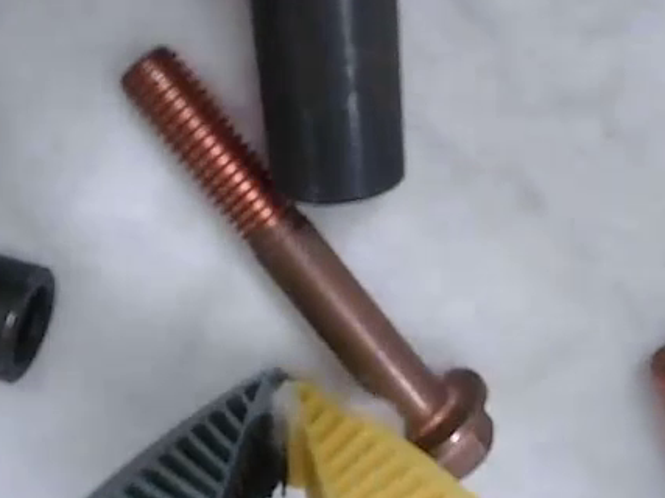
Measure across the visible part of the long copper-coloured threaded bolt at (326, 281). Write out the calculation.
Real span ≈ 8.2 cm
Edge pixels: (128, 72), (487, 452)
Span in pixels = sqrt((487 - 128)^2 + (452 - 72)^2) = 523 px
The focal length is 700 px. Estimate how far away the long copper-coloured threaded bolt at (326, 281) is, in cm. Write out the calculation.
Depth = focal length * real span / span in pixels = 700 * 8.2 / 523 = 11.0 cm
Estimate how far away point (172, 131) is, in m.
0.102
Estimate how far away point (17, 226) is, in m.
0.116
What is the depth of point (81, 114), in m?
0.109
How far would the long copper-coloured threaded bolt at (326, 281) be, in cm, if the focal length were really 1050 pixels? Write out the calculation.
Depth = focal length * real span / span in pixels = 1050 * 8.2 / 523 = 16.5 cm
